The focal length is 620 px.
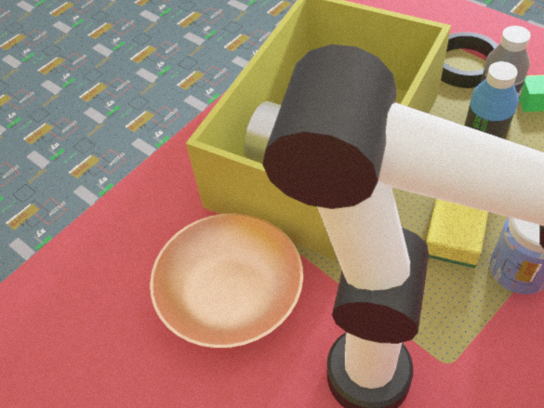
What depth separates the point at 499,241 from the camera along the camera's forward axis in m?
0.652

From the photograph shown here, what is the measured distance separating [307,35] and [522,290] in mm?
447

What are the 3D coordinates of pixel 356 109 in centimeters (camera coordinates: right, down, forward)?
(4.4, -4.9, 32.3)

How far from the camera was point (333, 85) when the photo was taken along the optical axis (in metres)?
0.330

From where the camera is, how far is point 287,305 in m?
0.657

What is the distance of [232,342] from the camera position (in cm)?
63.7

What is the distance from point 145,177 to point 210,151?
17.7 centimetres

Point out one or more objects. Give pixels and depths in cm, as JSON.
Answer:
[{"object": "sponge", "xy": [457, 233], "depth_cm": 68.8}, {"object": "bottle", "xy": [494, 101], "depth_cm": 70.9}, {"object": "bowl", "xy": [226, 280], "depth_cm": 70.6}]

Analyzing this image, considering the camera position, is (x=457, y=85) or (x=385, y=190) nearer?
(x=385, y=190)

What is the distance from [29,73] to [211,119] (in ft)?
4.703

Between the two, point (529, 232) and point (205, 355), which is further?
point (205, 355)

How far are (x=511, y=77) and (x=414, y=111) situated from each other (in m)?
0.382

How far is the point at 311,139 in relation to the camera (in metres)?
0.315

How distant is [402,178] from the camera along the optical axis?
0.364 metres

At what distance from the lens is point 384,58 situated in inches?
33.20

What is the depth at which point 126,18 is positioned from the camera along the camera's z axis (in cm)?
205.0

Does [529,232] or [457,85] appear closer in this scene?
[529,232]

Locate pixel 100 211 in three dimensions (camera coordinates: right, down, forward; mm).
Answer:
(-219, 10, 784)
